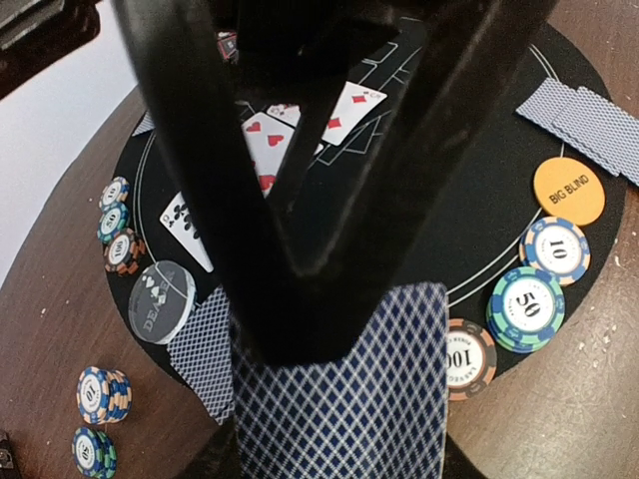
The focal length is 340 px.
fingertip-to-orange disc distance: 18.4 centimetres
